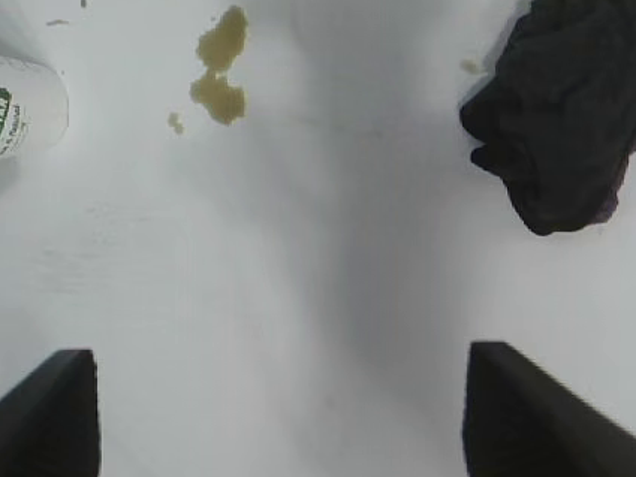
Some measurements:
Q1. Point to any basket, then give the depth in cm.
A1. I can't tell, because I don't see any basket.

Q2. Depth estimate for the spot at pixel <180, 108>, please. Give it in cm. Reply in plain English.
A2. Estimated at 42.4 cm.

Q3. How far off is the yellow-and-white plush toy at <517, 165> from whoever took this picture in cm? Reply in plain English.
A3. This image doesn't seem to have a yellow-and-white plush toy in it.

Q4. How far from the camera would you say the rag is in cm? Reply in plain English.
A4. It's about 27.5 cm away.

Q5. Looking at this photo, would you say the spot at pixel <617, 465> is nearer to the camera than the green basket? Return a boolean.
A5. I can't tell, because I don't see any green basket.

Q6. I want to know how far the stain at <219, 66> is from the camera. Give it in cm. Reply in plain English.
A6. Looks like 40.7 cm.

